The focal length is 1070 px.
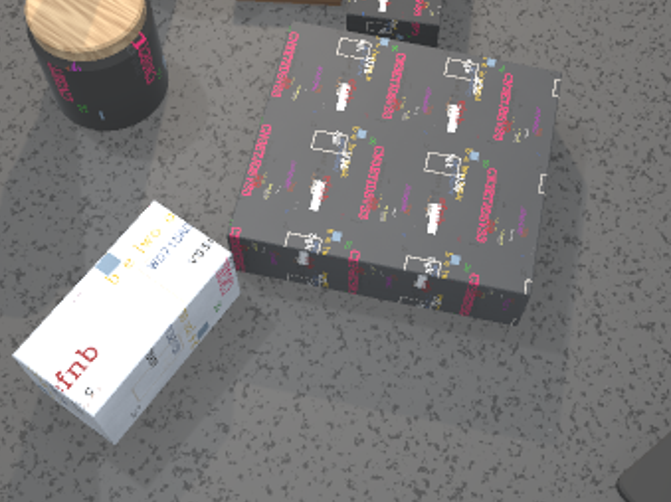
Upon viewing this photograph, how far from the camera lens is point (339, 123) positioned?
73.4 centimetres

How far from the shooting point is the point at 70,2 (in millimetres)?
718

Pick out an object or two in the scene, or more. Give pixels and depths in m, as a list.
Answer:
- box (131, 321): 0.667 m
- jar (97, 44): 0.704 m

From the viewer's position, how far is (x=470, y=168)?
2.361ft

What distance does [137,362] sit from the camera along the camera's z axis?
25.87 inches

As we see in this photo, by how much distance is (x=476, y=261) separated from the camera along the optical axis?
2.273ft
